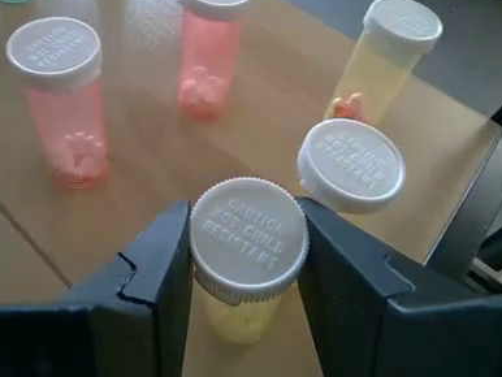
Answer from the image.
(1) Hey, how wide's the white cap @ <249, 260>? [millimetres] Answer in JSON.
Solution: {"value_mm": 25}
